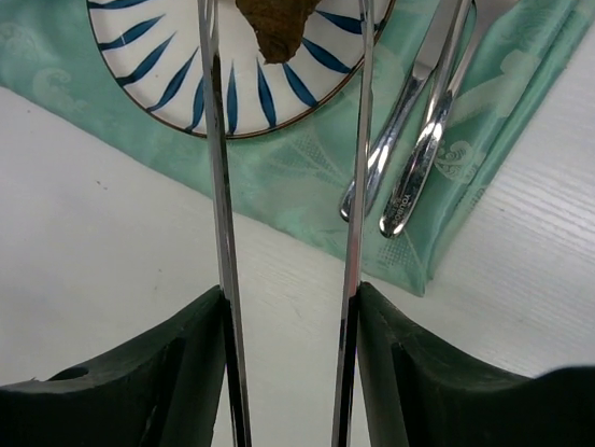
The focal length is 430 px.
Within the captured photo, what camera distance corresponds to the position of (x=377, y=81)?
0.243m

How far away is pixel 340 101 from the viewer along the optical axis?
0.816 feet

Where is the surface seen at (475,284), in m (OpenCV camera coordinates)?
(0.102, 0.035, 0.240)

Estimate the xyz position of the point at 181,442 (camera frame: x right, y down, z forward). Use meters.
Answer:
(-0.025, 0.047, 0.089)

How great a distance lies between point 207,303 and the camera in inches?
4.76

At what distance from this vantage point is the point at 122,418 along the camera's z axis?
0.062 metres

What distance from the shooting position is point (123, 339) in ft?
1.037

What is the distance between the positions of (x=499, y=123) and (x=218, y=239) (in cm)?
18.0

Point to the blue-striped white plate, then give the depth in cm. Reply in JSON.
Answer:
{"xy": [167, 66], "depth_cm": 27.7}

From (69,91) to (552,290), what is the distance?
335 millimetres

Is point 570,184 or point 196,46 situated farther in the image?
point 196,46

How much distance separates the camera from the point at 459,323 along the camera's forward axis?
0.800 feet

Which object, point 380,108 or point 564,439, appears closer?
point 564,439

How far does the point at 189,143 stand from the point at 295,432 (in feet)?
0.667

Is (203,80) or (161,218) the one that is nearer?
(203,80)

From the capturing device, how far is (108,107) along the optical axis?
29.4 cm

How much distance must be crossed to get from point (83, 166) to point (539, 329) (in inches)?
12.57

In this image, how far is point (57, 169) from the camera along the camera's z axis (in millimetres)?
321
